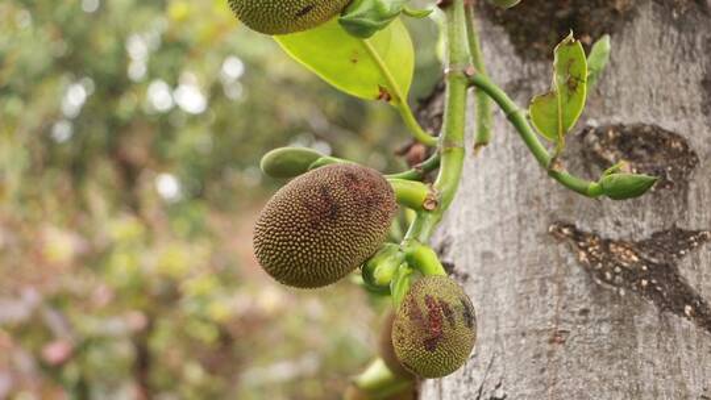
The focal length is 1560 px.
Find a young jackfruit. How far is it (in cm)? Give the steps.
Pixel: (324, 225)
Opposite edges: (261, 265), (387, 183)
Apparent size = sqrt((387 - 261)^2 + (265 - 183)^2) = 150 px
Actual size ≈ 8.1 cm
Distance = focal length * actual size / apparent size = 1560 * 8.1 / 150 = 84.2 cm
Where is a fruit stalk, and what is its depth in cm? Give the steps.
Pixel: (532, 137)
Opposite edges: (474, 73), (587, 196)
Apparent size = sqrt((587 - 474)^2 + (196 - 73)^2) = 167 px
Actual size ≈ 10.1 cm
Distance = focal length * actual size / apparent size = 1560 * 10.1 / 167 = 94.3 cm
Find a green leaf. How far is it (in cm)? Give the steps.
Pixel: (356, 58)
Opposite edges: (277, 41), (412, 70)
Apparent size = sqrt((412 - 277)^2 + (70 - 41)^2) = 138 px
Actual size ≈ 9.3 cm
Distance = focal length * actual size / apparent size = 1560 * 9.3 / 138 = 105.1 cm
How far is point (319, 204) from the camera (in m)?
0.842
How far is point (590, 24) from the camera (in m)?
1.119
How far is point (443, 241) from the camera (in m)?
1.095
